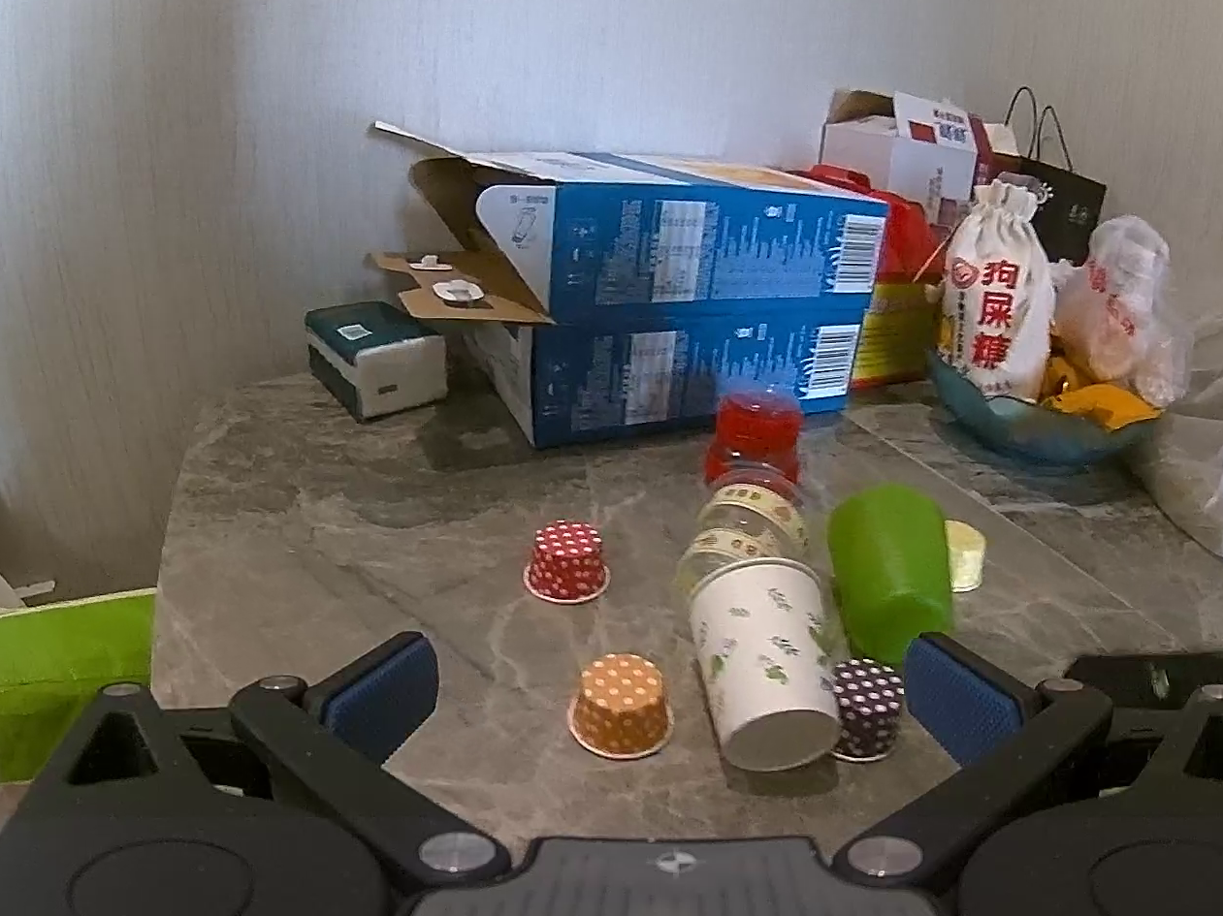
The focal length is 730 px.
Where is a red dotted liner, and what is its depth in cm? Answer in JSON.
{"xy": [569, 559], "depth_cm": 39.3}
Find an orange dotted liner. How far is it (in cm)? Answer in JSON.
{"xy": [620, 705], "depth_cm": 30.3}
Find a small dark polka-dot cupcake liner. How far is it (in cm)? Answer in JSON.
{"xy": [865, 708], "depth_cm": 30.9}
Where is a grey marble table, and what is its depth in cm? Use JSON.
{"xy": [329, 523], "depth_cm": 44.1}
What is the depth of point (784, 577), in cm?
32.9
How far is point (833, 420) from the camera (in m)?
0.657
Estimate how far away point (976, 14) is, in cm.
85.4
